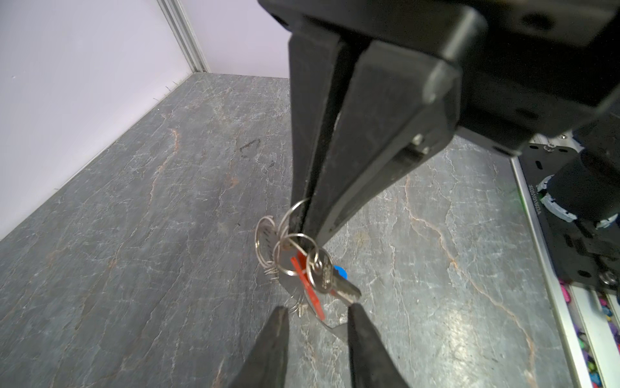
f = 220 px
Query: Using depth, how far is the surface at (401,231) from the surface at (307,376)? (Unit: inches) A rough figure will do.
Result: Best guess: 7 inches.
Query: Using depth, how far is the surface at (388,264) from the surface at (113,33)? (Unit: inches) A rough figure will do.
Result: Best guess: 26 inches.
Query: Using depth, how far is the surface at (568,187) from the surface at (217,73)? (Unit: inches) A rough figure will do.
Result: Best guess: 27 inches.
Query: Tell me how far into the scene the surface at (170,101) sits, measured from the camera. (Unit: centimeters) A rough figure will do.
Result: Approximately 51 centimeters.
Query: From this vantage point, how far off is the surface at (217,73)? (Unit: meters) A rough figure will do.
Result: It's roughly 0.58 meters from the lens.
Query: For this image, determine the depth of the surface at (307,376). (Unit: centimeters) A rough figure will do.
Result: It's 20 centimeters away.
